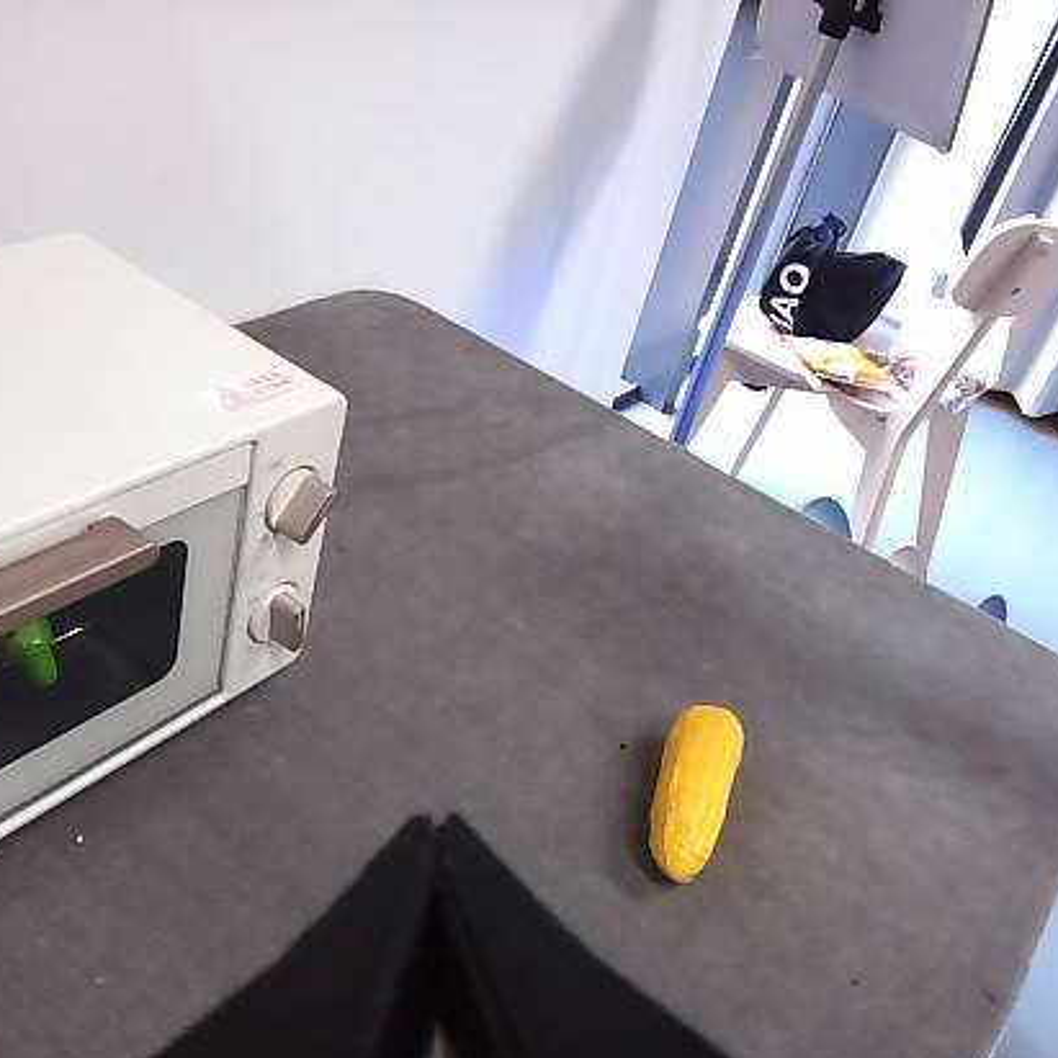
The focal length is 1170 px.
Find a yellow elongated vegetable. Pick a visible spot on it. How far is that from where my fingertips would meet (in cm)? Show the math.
Where the fingertips would meet: pixel (443, 899), depth ≈ 12.3 cm
Yellow elongated vegetable: pixel (698, 791), depth ≈ 65.8 cm
Ahead = object depth - fingertip depth = 65.8 - 12.3 = 53.5 cm
Right of the fingertips ≈ 14.8 cm
Down from the fingertips ≈ 6.8 cm
Total distance = √(ahead² + right² + down²) = √(53.5² + 14.8² + 6.8²) = 55.9 cm
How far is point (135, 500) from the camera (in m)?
0.494
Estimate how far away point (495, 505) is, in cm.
92.1
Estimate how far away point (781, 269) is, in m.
2.175
